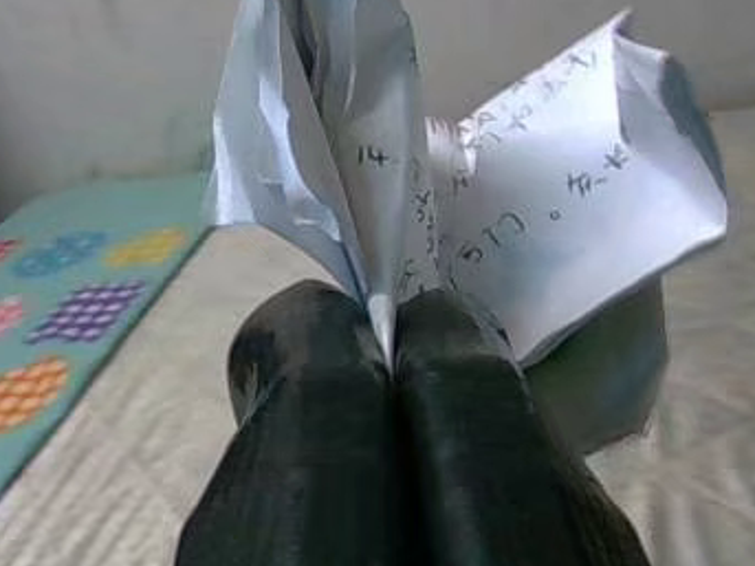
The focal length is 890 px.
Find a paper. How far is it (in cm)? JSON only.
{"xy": [546, 203], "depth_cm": 12.7}
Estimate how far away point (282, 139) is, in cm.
10.2
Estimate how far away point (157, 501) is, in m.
0.725
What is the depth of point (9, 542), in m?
0.727
